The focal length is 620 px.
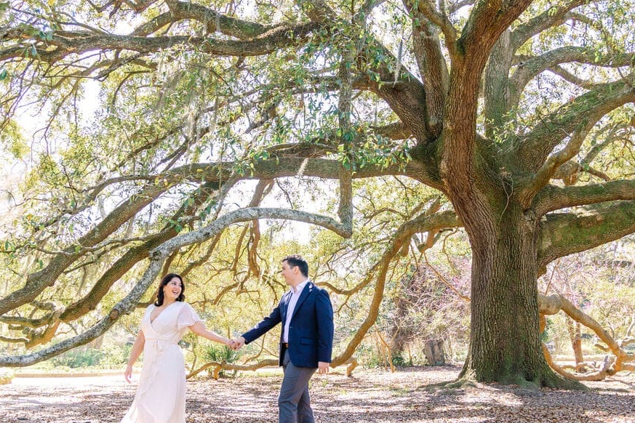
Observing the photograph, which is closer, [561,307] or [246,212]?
[246,212]

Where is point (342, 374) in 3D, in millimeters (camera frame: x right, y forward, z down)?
(662, 16583, 4320)

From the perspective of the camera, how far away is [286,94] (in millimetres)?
6705

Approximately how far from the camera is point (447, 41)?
23.6ft

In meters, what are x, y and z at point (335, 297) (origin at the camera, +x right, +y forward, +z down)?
(0.63, 21.20, 2.92)

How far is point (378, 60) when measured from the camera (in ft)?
19.8

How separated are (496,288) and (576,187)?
6.15 ft

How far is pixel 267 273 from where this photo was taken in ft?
44.4

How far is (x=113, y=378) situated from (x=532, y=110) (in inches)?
582

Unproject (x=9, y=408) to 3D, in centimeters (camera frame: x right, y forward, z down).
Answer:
(-447, 928, 286)

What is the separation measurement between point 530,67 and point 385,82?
3.82 m

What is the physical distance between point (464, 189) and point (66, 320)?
217 inches

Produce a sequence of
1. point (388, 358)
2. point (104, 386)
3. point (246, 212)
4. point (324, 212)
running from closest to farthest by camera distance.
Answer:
point (246, 212) < point (324, 212) < point (104, 386) < point (388, 358)

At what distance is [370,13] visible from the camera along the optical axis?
626 cm

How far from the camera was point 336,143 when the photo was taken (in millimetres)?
6573

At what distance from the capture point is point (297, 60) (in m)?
6.37

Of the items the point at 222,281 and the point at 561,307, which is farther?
the point at 222,281

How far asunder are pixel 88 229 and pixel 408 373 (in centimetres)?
1080

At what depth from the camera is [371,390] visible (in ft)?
36.1

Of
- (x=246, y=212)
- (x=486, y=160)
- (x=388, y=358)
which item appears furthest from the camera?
(x=388, y=358)

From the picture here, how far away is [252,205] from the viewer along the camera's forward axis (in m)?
11.0

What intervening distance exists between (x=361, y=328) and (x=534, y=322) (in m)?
2.99

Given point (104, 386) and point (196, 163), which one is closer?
point (196, 163)
